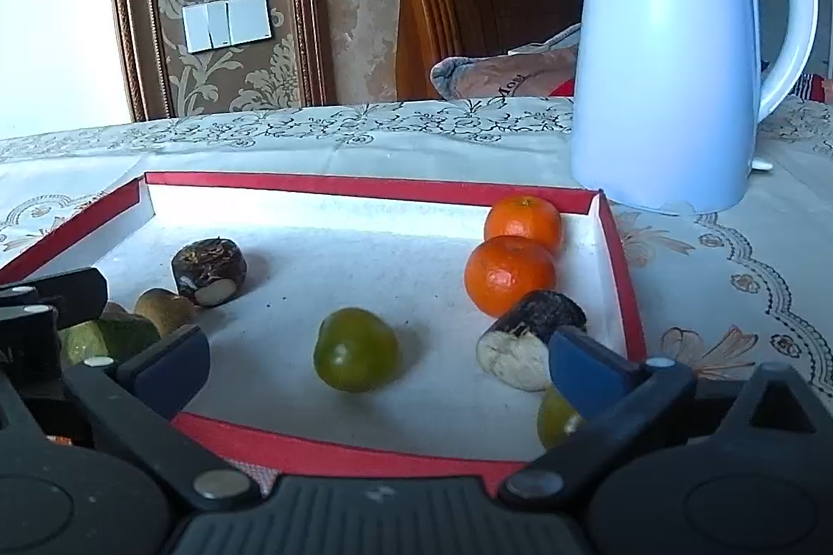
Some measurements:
I'm curious how wide the green citrus is. (Unit: cm) Tell me briefly.
Answer:
Close to 3.3 cm.
I'd like the distance from the camera to the white electric kettle. (Unit: cm) Answer in a sentence.
Answer:
I'd say 30.7 cm.
